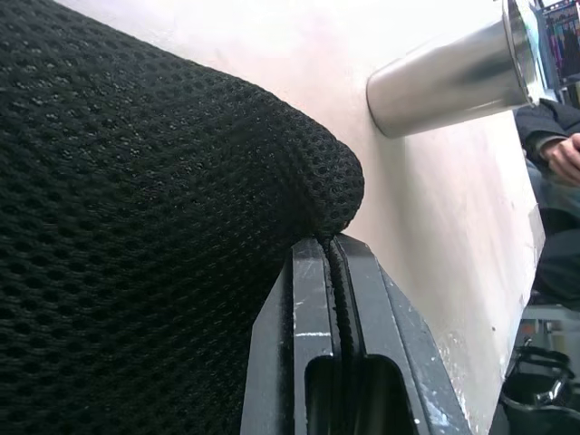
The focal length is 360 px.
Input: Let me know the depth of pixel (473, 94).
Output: Roughly 7.1 in from the viewpoint.
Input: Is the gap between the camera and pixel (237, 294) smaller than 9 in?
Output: Yep
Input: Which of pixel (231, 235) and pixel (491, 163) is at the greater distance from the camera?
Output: It's pixel (491, 163).
